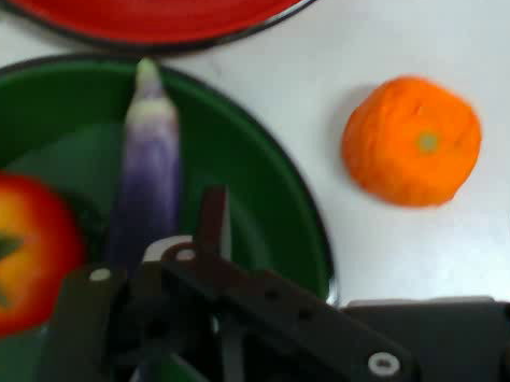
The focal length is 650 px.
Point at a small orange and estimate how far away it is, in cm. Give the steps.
Location: (411, 139)
Edge pixels: (353, 113), (469, 171)
Size in the image = sqrt((469 - 353)^2 + (171 - 113)^2) = 130 px
Physical size: about 5.8 cm
Depth = focal length * physical size / size in the image = 650 * 5.8 / 130 = 29.0 cm
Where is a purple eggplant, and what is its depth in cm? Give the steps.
Location: (143, 217)
Edge pixels: (122, 164), (181, 170)
Size in the image = sqrt((181 - 122)^2 + (170 - 164)^2) = 59 px
Physical size: about 2.5 cm
Depth = focal length * physical size / size in the image = 650 * 2.5 / 59 = 27.5 cm
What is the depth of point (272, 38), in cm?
32.9
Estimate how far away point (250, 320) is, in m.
0.111
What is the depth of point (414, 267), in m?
0.311
